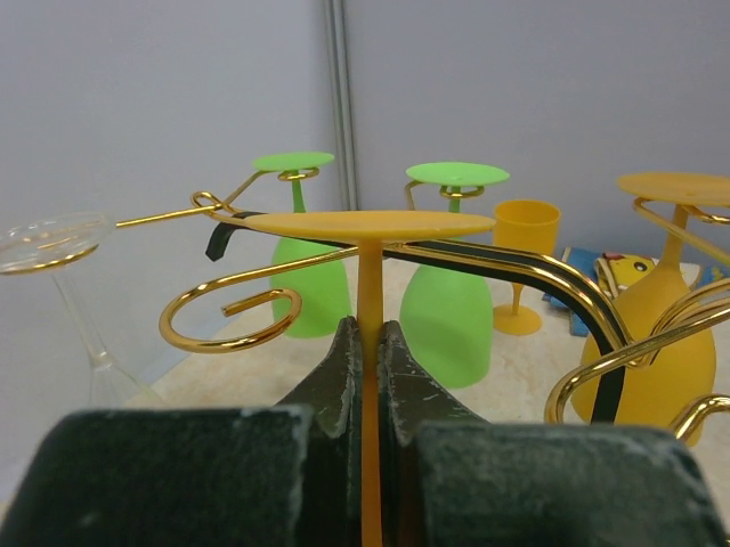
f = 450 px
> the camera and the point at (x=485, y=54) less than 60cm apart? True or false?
False.
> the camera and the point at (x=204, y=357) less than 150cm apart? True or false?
True.
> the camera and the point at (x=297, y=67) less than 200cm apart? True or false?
True.
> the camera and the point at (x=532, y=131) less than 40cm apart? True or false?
False.
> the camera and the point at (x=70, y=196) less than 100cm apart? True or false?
True.
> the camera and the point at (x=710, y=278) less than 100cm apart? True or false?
True.
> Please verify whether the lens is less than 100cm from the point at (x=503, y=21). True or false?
True.
